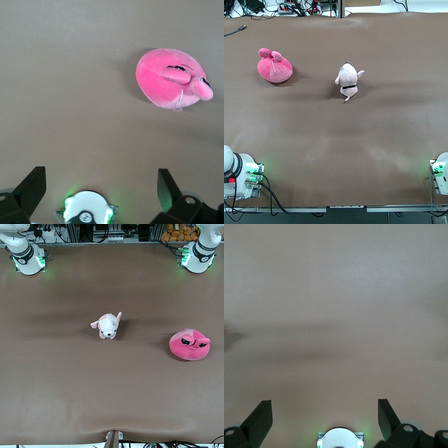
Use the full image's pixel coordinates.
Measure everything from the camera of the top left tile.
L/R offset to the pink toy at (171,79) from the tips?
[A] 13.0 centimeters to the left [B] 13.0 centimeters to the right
B
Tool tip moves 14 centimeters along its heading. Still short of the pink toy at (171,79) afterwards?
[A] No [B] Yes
B
